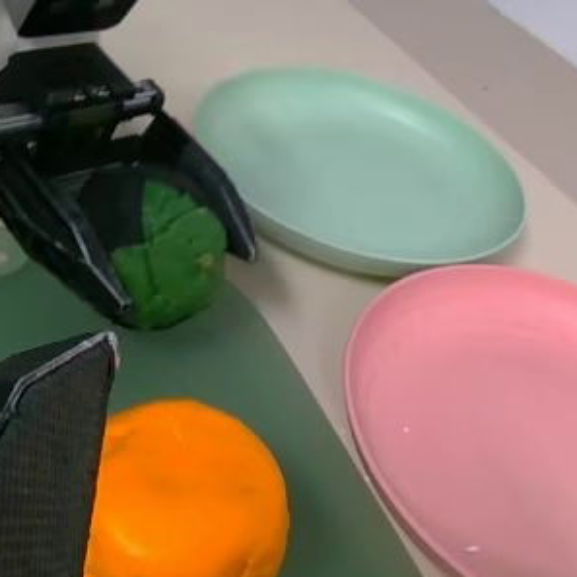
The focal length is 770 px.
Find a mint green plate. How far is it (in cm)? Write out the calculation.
Position in the image: (352, 169)
Edge pixels: (196, 118), (518, 231)
Size in the image = sqrt((518 - 196)^2 + (231 - 118)^2) = 341 px
Actual size ≈ 20.4 cm
Distance from the camera = focal length * actual size / size in the image = 770 * 20.4 / 341 = 46.1 cm
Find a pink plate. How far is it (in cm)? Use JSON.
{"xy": [517, 436], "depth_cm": 33.4}
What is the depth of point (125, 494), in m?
0.205
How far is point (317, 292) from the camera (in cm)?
37.8
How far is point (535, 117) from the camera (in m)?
0.623
